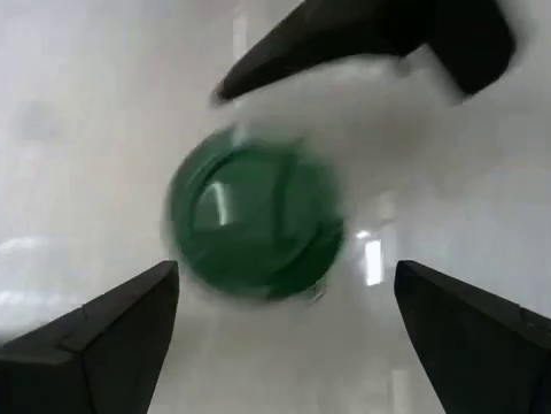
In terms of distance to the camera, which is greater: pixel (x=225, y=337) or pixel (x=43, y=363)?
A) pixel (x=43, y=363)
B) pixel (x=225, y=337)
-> B
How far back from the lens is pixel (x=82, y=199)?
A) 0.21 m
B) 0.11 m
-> A
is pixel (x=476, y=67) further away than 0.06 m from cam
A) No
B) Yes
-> B
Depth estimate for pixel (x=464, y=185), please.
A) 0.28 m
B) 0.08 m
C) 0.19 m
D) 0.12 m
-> C
